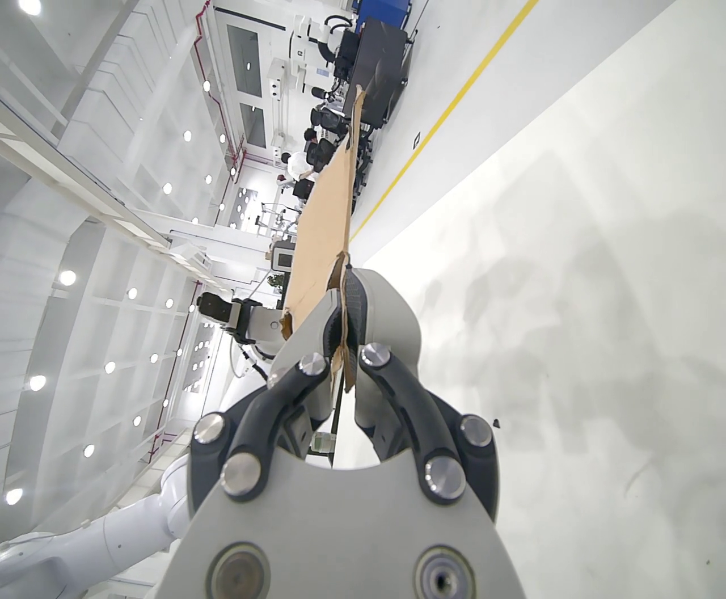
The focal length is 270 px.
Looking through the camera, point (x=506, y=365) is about 234 millimetres away.
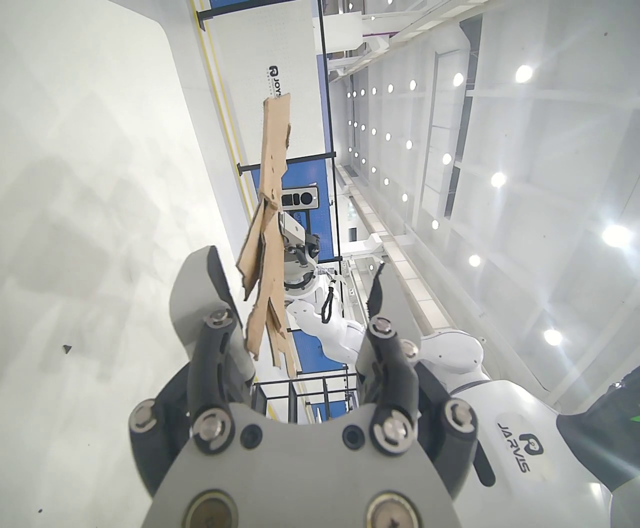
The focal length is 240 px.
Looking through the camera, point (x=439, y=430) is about 65 millimetres away.
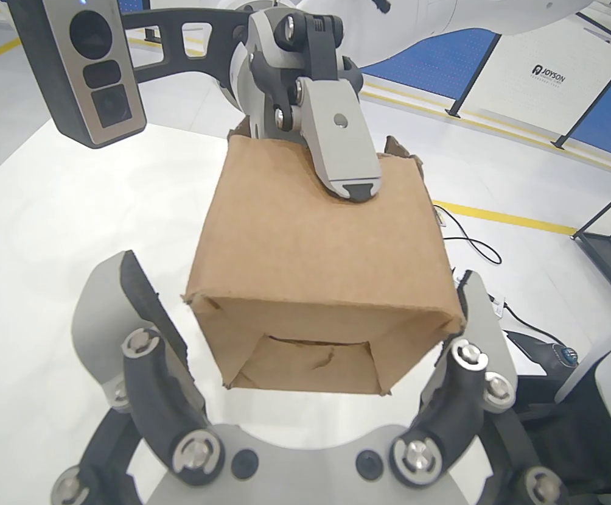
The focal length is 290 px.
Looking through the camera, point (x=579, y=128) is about 3093 millimetres away.
